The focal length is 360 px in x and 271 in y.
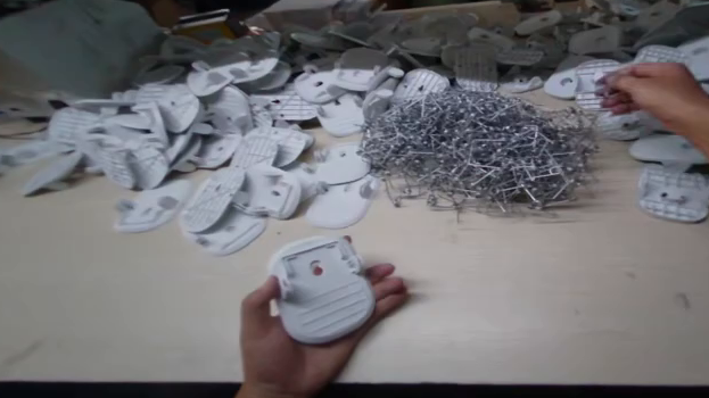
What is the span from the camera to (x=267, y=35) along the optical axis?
0.764m

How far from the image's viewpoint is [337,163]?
620 mm

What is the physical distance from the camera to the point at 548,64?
647 millimetres

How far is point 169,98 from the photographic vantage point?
70.4 centimetres

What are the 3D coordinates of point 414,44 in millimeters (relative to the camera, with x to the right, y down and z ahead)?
(125, -459, 738)

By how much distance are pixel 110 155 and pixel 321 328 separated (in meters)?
0.544

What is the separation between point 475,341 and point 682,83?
418 mm

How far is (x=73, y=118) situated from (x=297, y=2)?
66.3cm

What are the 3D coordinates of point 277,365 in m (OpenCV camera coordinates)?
(-0.056, 0.182, 0.378)

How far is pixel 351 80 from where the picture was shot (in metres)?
0.627

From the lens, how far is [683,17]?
470 mm

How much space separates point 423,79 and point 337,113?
178mm

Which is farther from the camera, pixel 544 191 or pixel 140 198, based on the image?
pixel 140 198

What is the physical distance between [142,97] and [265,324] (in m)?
0.604

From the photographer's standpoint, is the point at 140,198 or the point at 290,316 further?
the point at 140,198

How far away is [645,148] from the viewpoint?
1.420 feet

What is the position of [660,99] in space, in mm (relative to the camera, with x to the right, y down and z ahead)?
(311, -131, 291)

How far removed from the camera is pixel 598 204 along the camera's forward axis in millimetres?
414

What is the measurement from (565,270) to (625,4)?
0.895 m

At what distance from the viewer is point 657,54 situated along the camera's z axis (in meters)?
0.437
